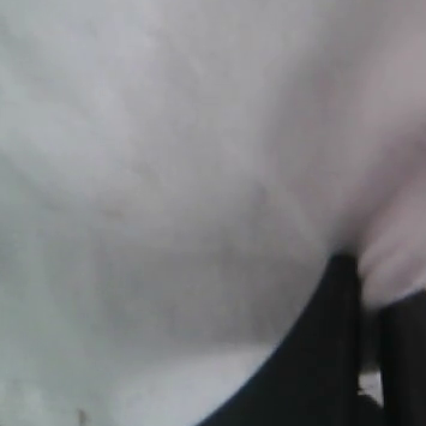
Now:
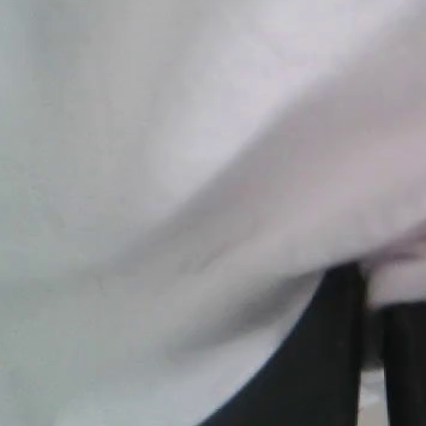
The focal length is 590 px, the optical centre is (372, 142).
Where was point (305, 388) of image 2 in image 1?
on the gripper
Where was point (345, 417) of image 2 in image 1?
on the gripper
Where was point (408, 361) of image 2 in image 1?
on the gripper
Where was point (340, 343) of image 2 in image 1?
on the gripper
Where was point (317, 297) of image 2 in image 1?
on the gripper
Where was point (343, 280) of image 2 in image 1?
on the gripper
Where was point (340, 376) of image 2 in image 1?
on the gripper
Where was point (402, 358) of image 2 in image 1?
on the gripper
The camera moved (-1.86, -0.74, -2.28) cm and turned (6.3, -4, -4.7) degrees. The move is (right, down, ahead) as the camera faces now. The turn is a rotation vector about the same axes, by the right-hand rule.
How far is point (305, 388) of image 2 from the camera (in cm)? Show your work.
Match in image 1: it moves with the camera, so can't triangulate
Estimated depth: about 7.3 cm
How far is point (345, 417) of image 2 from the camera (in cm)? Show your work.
Match in image 1: it moves with the camera, so can't triangulate
Estimated depth: about 6.6 cm
